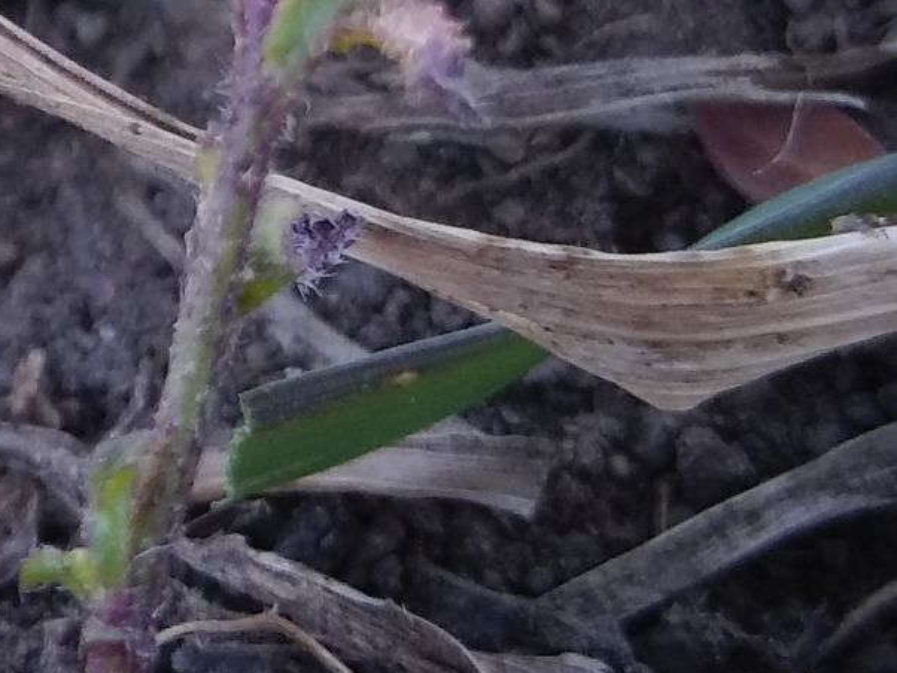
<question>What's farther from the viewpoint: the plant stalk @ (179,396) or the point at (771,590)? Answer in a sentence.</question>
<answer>Measured from the camera, the farther of the plant stalk @ (179,396) and the point at (771,590) is the point at (771,590).</answer>
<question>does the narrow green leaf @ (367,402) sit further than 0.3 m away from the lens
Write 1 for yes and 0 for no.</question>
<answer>0</answer>
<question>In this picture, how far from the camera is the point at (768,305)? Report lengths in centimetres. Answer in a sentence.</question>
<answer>The camera is separated from the point at (768,305) by 12 cm.</answer>
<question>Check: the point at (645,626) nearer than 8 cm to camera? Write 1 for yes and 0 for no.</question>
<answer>0</answer>
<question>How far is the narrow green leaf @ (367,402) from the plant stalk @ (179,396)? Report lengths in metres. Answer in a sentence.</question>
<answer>Going straight from the narrow green leaf @ (367,402) to the plant stalk @ (179,396) covers 0.02 m.</answer>
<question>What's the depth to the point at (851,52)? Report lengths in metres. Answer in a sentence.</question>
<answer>The point at (851,52) lies at roughly 0.14 m from the camera.</answer>
